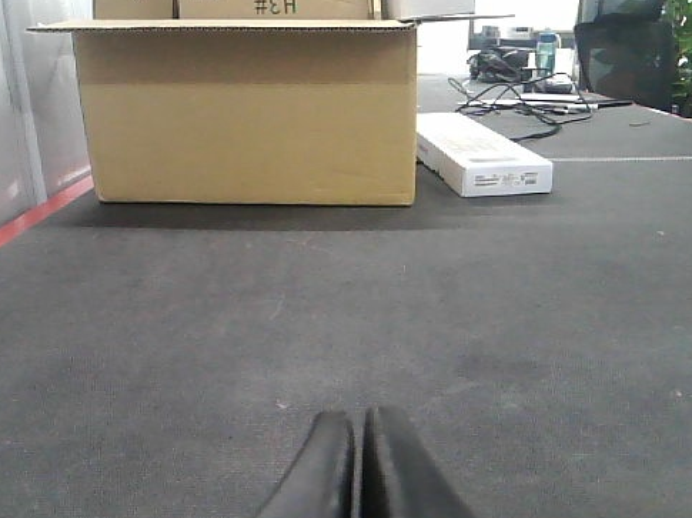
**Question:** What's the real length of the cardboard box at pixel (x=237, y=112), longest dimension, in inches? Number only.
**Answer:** 17.1

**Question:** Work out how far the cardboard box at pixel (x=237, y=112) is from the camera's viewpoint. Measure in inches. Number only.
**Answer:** 36.4

